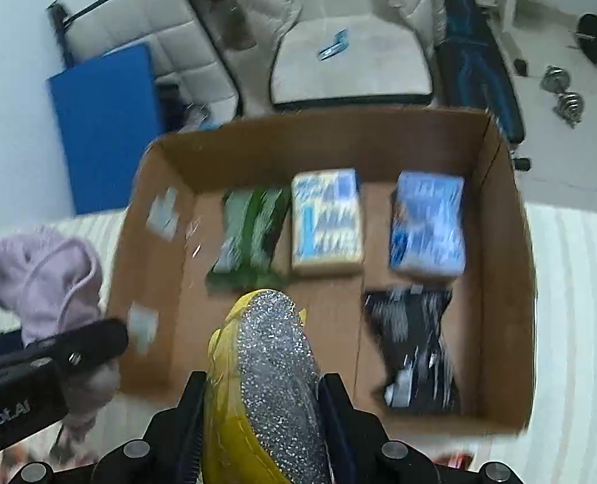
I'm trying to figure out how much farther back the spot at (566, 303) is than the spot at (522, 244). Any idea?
6.4 cm
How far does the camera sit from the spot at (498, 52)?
105.6 cm
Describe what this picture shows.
A gripper with a yellow and glittery silver item at its front reaches over an open cardboard box holding several small packages, with chairs in the background.
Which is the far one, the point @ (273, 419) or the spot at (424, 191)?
the spot at (424, 191)
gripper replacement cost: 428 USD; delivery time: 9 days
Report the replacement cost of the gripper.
The gripper replacement cost is 428 USD.
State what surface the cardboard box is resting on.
The box is on a pale striped surface.
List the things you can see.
Cardboard box, small packages, gripper, chairs, blue panel
